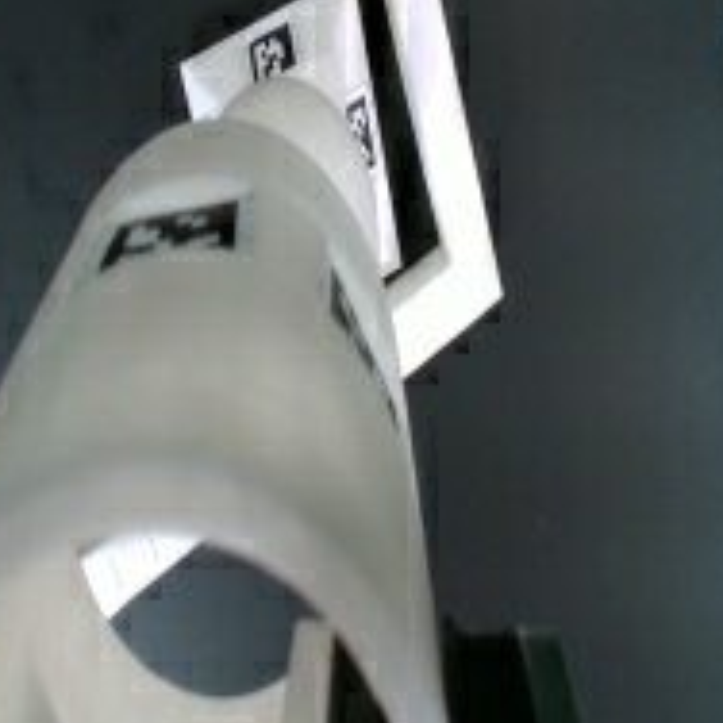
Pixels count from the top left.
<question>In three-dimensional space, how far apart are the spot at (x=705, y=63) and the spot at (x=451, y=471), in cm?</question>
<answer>18.3 centimeters.</answer>
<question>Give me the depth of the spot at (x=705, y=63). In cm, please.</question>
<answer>31.7 centimeters.</answer>
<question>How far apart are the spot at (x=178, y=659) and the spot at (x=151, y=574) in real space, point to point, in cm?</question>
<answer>5.5 centimeters.</answer>
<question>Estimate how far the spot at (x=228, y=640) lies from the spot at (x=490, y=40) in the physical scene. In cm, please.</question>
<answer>23.4 centimeters.</answer>
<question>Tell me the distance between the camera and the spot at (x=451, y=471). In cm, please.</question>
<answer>34.4 centimeters.</answer>
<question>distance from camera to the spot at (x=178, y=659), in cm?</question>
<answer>34.9 centimeters.</answer>
